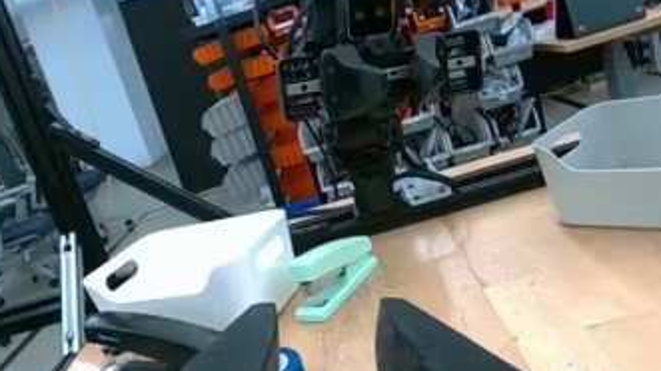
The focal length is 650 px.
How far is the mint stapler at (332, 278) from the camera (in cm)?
61.8
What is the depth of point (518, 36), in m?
2.206
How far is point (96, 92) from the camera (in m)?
5.296
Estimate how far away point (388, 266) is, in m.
0.660
